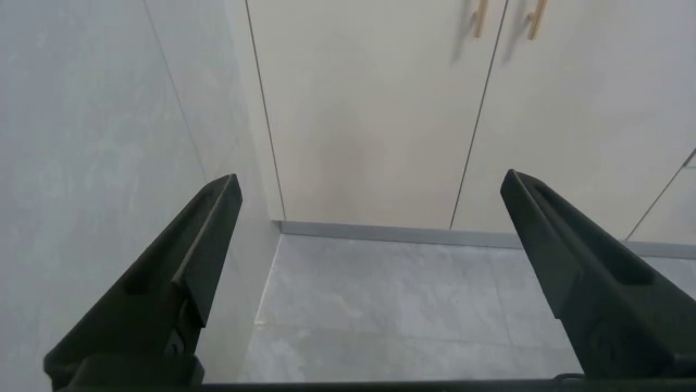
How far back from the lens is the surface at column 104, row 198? Around 33.0cm.
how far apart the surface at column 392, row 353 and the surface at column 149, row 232 It's about 55.5cm.
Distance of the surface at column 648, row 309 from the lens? It's roughly 6.9cm from the lens.
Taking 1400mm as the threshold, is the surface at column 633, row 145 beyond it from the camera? no
